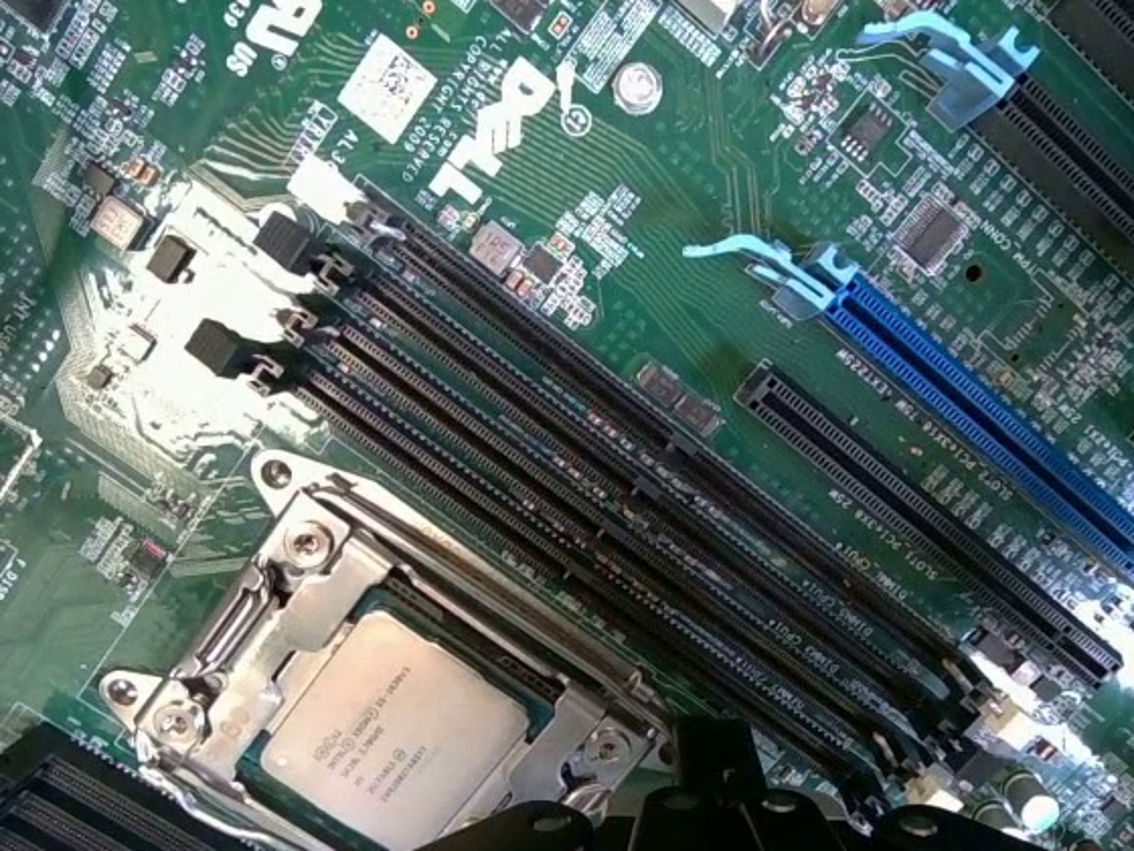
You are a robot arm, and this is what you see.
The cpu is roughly 37 millimetres across.
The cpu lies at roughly 150 millimetres from the camera.
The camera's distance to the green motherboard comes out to 137 millimetres.
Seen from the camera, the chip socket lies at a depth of 145 millimetres.
